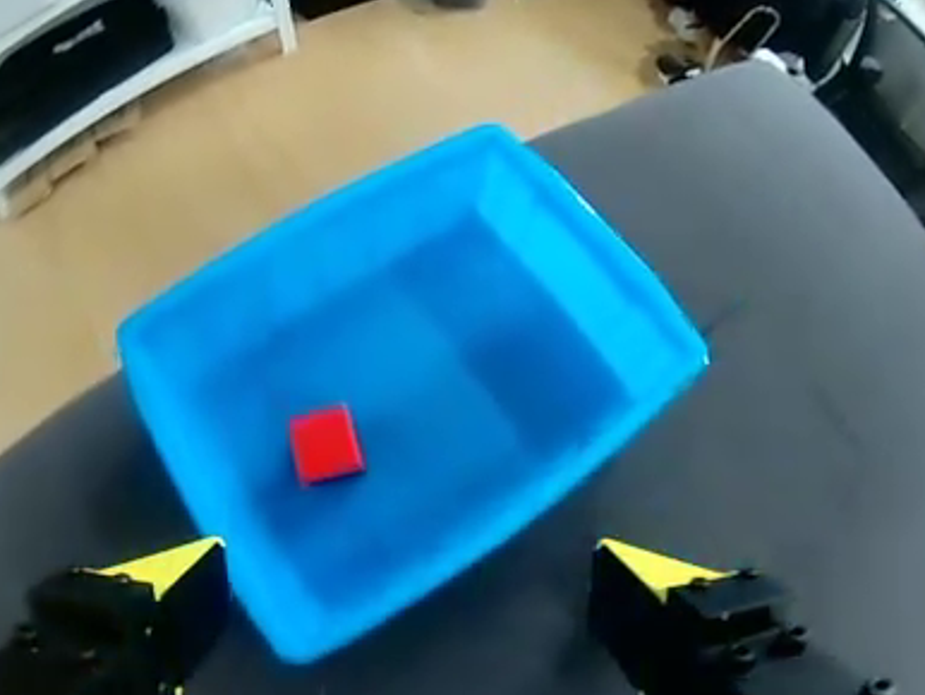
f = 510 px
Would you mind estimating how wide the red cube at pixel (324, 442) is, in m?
0.031 m
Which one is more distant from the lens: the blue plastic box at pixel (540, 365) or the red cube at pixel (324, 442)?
the blue plastic box
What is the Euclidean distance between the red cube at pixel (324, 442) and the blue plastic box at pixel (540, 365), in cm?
12.6 cm
